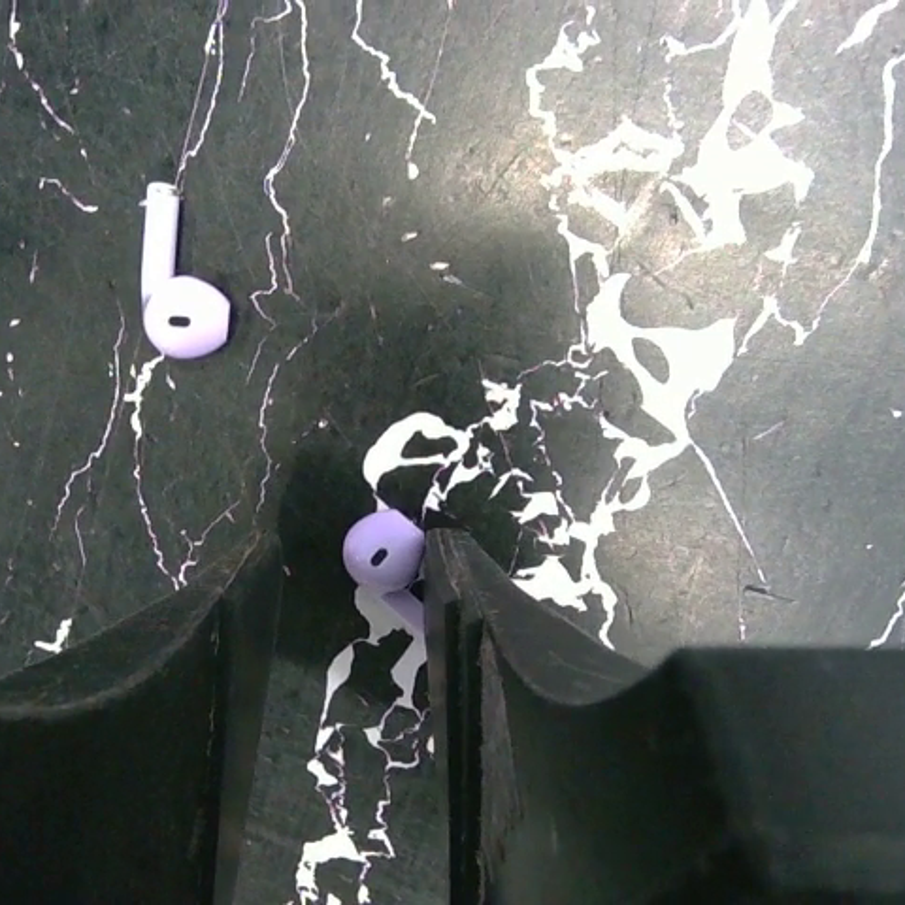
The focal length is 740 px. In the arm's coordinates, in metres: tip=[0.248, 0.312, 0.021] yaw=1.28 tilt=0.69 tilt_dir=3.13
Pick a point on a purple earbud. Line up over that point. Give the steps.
Purple earbud: at (383, 545)
Spot straight below the gripper: (353, 540)
Offset right in the picture ≈ 0.006 m
Offset up in the picture ≈ 0.000 m
Picture right, in the arm's axes = (cos(yaw), sin(yaw)) = (cos(1.28), sin(1.28)) = (0.287, 0.958)
Picture up, in the arm's axes = (-sin(yaw), cos(yaw)) = (-0.958, 0.287)
Move = offset right × picture right + offset up × picture up = 0.006 × (0.287, 0.958) + 0.000 × (-0.958, 0.287) = (0.002, 0.006) m
Target = tip + move = (0.248, 0.312) + (0.002, 0.006) = (0.250, 0.318) m
Length of the move = √(0.002² + 0.006²) = 0.006 m
Already lined up (within 0.02 m)? 0.006 < 0.02, so yes
